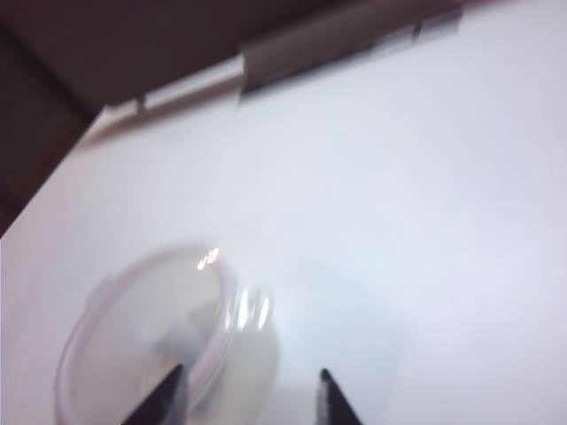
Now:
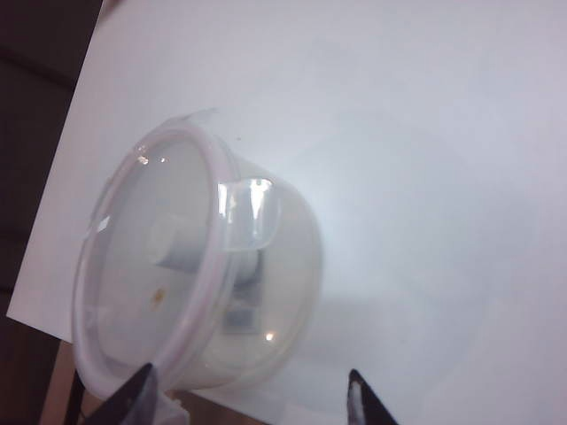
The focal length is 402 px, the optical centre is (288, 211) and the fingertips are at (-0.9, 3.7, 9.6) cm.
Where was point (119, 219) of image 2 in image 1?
[111, 308]
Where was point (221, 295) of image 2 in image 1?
[219, 362]
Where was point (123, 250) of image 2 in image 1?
[113, 334]
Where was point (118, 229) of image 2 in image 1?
[109, 316]
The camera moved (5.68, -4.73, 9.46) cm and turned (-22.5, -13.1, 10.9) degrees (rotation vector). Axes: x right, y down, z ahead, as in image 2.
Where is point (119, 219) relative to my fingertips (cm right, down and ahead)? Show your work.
In image 1: (111, 308)
Lens distortion: small
With the camera's turn undone = (111, 308) rotated by (22.5, 13.1, -10.9) degrees = (221, 168)
Shift in x = 221 − 119 = 102 px
Pixels from centre = 221 − 288 = -67 px
Depth = (focal length × move right − pixels from centre × move ahead) / shift = (402 × 5.68 − (-67) × 9.46) / 102 = (2283.36 − (-633.82)) / 102 = 2917.18 / 102 = 28.6 cm
Right of the camera = (x − centre x) × depth / focal length = (119 − 288) × 28.6 / 402 = -12.0 cm
Down from the camera = (y − centre y) × depth / focal length = (219 − 211) × 28.6 / 402 = 0.6 cm
Offset = (right, down, depth) − fingertips = (-12.0, 0.6, 28.6) − (-0.9, 3.7, 9.6) = (-11.1, -3.1, 19.0) cm
Is that point where the fingertips would close? no
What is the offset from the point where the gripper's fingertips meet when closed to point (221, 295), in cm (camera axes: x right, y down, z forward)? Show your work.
In image 1: (219, 362)
Lens distortion: small
With the camera's turn undone = (219, 362) rotated by (22.5, 13.1, -10.9) degrees = (327, 198)
Shift in x = 327 − 221 = 106 px
Pixels from centre = 327 − 288 = 39 px
Depth = (focal length × move right − pixels from centre × move ahead) / shift = (402 × 5.68 − 39 × 9.46) / 106 = (2283.36 − 368.94) / 106 = 1914.42 / 106 = 18.1 cm
Right of the camera = (x − centre x) × depth / focal length = (221 − 288) × 18.1 / 402 = -3.0 cm
Down from the camera = (y − centre y) × depth / focal length = (295 − 211) × 18.1 / 402 = 3.8 cm
Offset = (right, down, depth) − fingertips = (-3.0, 3.8, 18.1) − (-0.9, 3.7, 9.6) = (-2.1, 0.1, 8.5) cm
Is that point where the fingertips would close? no
